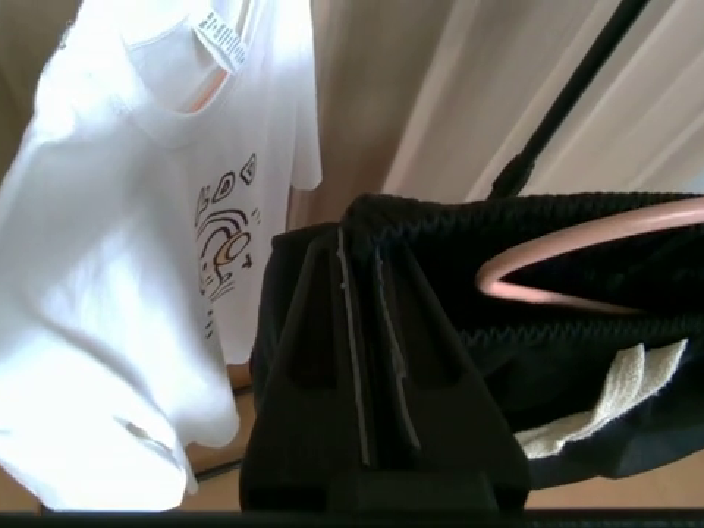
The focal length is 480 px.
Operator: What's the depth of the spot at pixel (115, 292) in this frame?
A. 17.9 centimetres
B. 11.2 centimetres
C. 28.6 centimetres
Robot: C
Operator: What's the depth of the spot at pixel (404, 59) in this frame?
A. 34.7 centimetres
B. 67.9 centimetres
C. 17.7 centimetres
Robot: B
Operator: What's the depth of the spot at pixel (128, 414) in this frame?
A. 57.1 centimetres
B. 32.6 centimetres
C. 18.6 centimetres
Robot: B
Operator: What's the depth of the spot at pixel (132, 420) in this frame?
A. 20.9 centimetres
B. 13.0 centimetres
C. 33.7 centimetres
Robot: C
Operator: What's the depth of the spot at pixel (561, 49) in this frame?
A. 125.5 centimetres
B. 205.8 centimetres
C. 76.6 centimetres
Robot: C
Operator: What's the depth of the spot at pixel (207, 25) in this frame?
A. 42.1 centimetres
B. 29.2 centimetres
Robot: B
